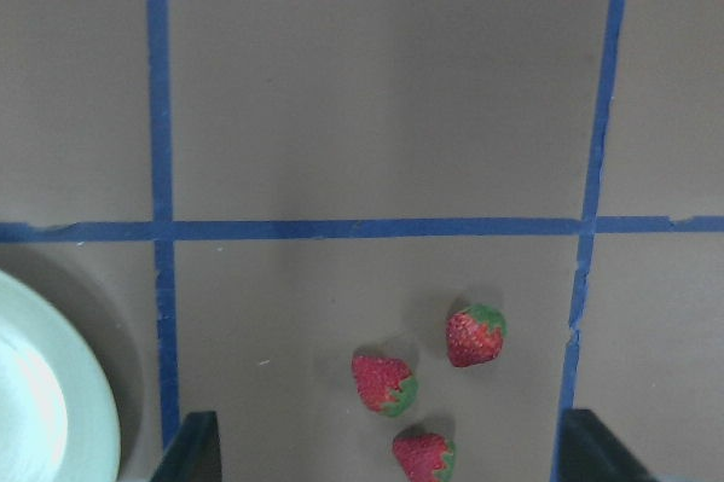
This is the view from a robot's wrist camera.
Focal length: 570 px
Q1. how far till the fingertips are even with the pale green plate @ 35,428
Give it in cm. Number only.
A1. 11.6

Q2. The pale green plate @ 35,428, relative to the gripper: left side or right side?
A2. left

